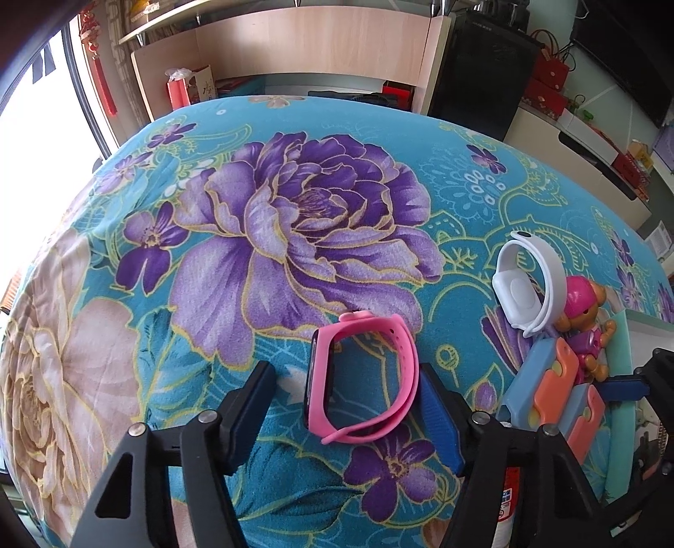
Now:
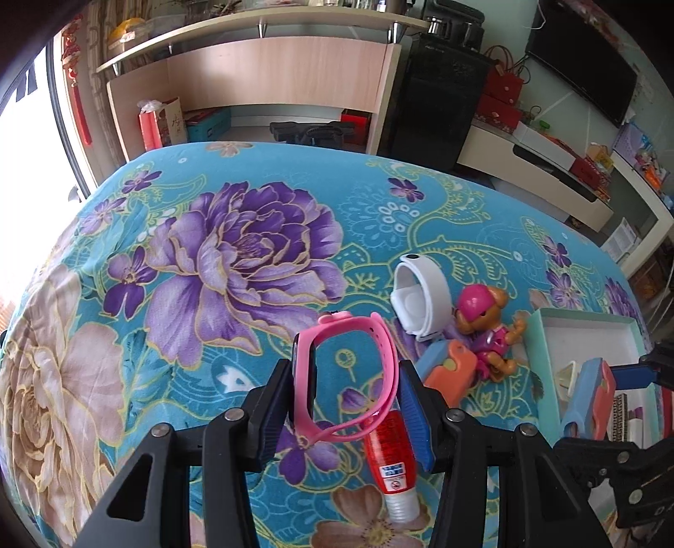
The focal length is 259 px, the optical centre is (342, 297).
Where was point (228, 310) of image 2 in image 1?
[291, 286]
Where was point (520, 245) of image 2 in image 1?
[595, 237]
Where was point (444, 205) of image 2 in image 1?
[526, 182]
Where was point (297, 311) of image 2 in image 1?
[386, 292]
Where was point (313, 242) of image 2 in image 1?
[396, 205]
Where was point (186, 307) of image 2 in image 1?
[229, 279]
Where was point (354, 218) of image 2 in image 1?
[439, 182]
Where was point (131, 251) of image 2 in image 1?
[155, 208]
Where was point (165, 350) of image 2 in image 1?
[198, 340]
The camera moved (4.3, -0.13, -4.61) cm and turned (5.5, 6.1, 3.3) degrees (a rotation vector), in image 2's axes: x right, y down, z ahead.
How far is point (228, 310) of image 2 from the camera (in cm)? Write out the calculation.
Match in image 1: (291, 286)
Lens distortion: too large to triangulate
Depth ≈ 18.2 cm
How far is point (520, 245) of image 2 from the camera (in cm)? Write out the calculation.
Match in image 1: (595, 237)
Lens distortion: too large to triangulate
Depth ≈ 26.9 cm
